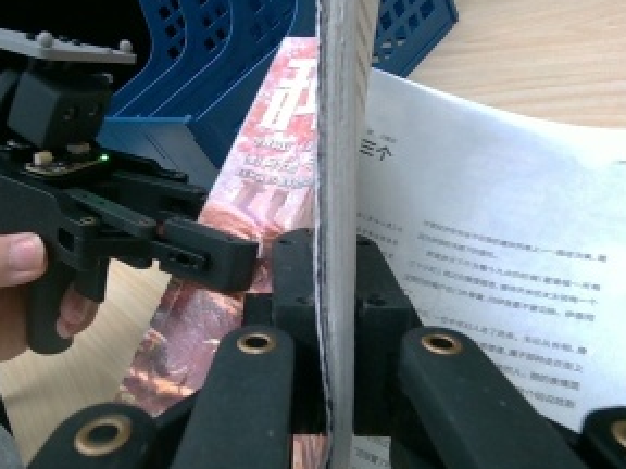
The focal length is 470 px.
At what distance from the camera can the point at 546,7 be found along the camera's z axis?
1.184 ft

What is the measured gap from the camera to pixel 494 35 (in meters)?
0.369

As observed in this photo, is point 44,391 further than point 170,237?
Yes

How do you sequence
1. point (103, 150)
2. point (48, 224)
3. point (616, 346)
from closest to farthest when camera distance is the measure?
1. point (616, 346)
2. point (48, 224)
3. point (103, 150)

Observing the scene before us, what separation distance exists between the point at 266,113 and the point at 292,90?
1.8cm

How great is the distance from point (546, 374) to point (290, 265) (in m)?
0.129

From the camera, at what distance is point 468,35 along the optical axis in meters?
0.388

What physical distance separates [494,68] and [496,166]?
0.123 meters

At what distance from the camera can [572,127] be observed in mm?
259

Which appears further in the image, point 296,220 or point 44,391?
point 44,391

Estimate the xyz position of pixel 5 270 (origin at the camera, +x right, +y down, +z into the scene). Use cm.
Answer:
(-13.3, 1.5, 19.3)

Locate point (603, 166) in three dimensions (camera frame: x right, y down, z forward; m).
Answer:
(0.136, -0.032, 0.232)

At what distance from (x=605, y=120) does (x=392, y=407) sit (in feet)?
0.774

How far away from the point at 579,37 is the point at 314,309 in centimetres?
32.4

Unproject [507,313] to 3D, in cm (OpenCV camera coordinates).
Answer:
(7.9, 3.3, 19.9)

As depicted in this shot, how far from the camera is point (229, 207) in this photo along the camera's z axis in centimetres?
21.3

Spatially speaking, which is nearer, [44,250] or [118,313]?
[44,250]

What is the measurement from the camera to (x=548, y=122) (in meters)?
0.267

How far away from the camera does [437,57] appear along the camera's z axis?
38.5cm

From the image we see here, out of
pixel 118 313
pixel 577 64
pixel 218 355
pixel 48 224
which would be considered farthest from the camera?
pixel 118 313

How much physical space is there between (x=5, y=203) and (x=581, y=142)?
0.279 m

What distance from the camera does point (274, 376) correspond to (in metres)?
0.062

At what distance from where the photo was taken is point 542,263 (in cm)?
20.9
